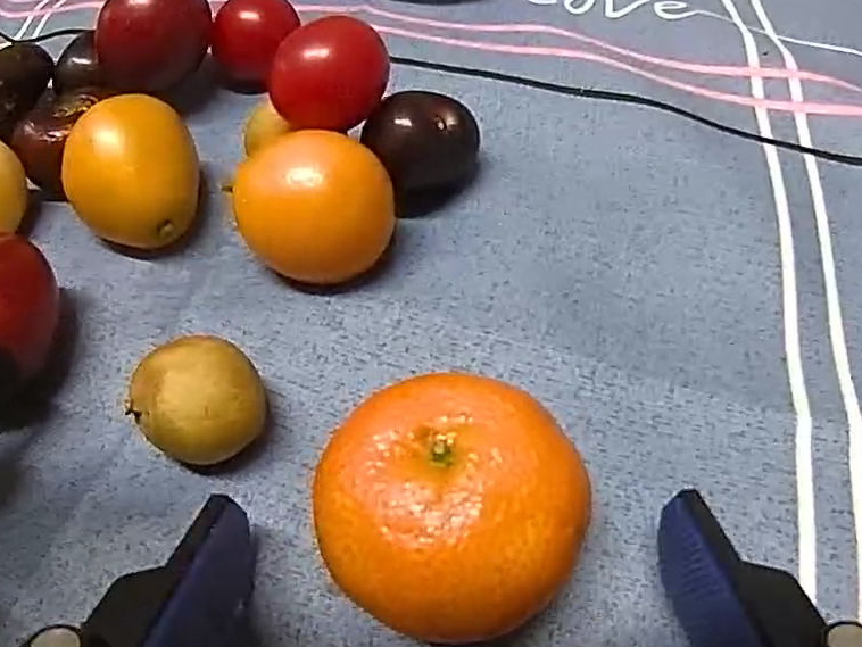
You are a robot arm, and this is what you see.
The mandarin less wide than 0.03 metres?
Nope

